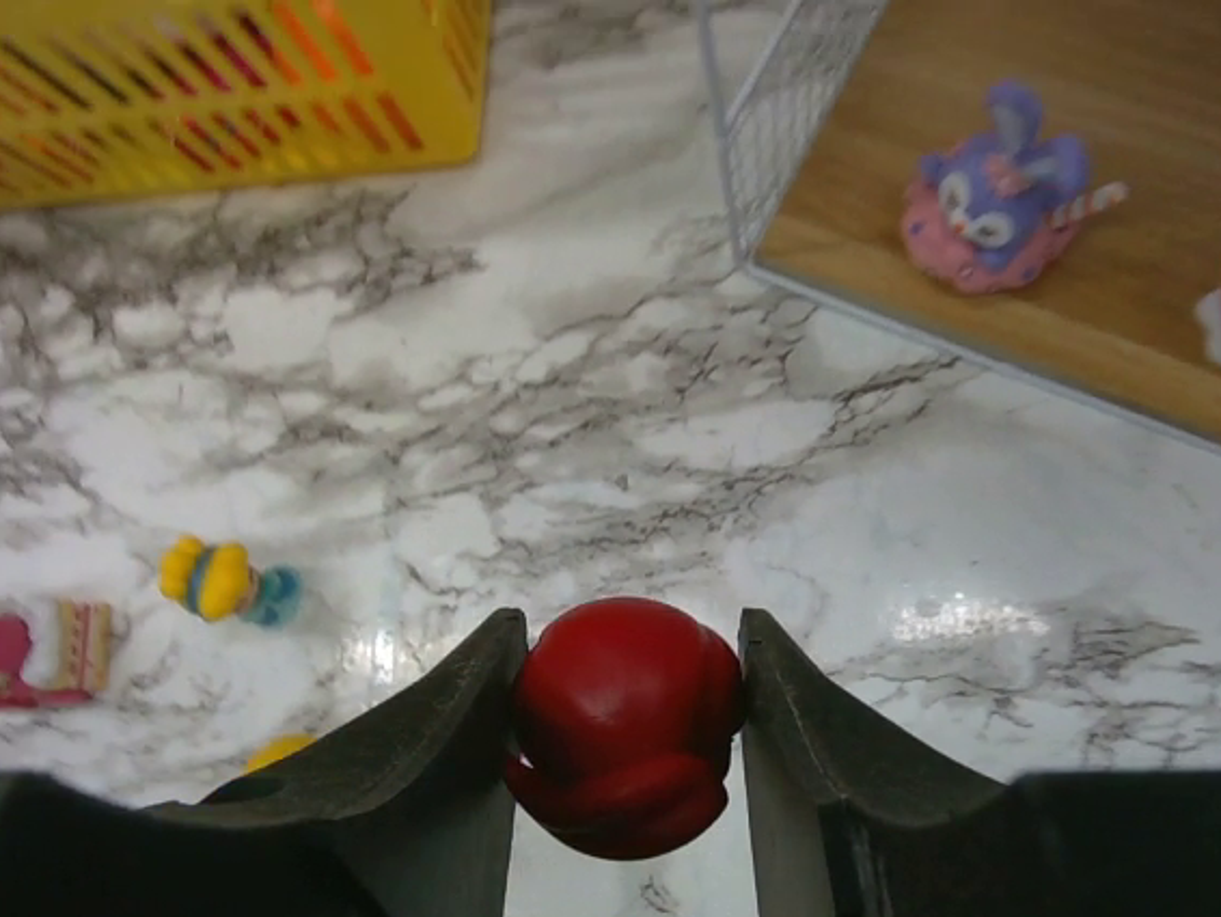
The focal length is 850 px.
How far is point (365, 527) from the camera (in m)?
0.348
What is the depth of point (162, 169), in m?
0.379
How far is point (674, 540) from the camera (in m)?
0.323
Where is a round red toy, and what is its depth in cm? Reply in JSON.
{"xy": [624, 730], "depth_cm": 11.3}
